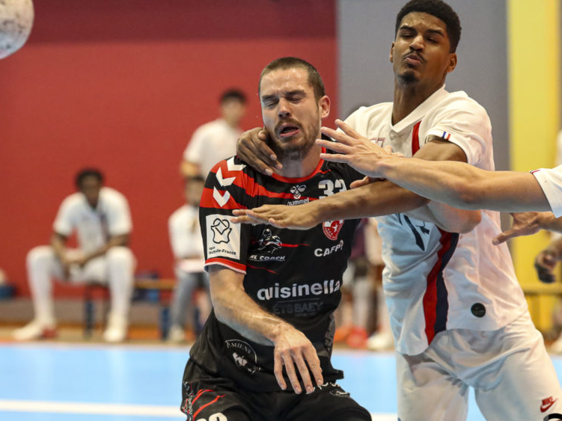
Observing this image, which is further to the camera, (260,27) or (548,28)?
(260,27)

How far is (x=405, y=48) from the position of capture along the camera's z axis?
714 cm

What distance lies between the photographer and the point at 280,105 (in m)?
6.93

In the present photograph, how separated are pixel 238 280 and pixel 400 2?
617 inches

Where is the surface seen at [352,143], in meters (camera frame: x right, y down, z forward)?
(0.25, -0.23, 6.40)

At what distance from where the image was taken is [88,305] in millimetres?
21651

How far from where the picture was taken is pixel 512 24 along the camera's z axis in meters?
21.4

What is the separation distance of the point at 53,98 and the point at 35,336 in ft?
20.3

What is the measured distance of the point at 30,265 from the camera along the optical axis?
21.6 meters

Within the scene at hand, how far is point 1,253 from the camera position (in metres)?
27.0

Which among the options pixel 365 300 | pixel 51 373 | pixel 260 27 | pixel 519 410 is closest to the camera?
pixel 519 410

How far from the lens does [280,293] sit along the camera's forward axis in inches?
276

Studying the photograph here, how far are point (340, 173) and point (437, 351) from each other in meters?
0.81

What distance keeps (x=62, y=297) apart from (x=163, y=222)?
180 cm

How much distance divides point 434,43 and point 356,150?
969mm

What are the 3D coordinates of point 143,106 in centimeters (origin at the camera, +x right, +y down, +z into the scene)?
(-197, -149, 2629)

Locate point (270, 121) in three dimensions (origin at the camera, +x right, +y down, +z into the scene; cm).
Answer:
(-4, -34, 702)

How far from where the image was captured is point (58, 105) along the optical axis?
26.8m

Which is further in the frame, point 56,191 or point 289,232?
point 56,191

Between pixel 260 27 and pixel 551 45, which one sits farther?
pixel 260 27

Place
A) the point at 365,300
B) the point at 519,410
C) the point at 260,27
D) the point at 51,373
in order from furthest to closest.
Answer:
the point at 260,27 → the point at 365,300 → the point at 51,373 → the point at 519,410

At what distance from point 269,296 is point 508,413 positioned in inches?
40.4

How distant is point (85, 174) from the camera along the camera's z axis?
21771 mm
